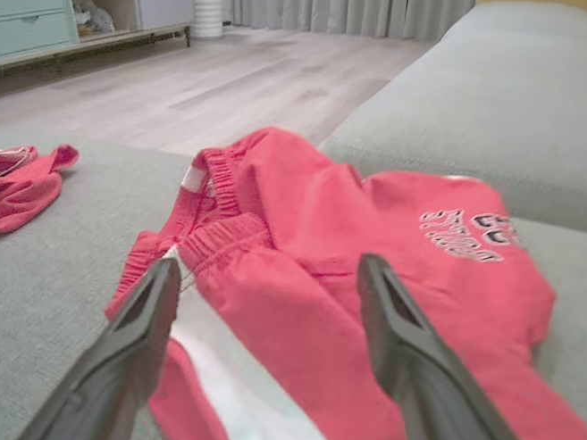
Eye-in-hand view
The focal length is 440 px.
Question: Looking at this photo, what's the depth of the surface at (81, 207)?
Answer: Around 33.5 cm.

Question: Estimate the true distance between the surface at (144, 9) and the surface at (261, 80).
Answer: Somewhere around 86.5 cm.

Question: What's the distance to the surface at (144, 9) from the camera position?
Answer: Depth: 242.4 cm.

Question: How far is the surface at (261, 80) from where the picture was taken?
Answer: 217.5 cm from the camera.

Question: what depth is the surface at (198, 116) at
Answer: The surface at (198, 116) sits about 169.9 cm away.

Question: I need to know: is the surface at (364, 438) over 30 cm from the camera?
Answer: No

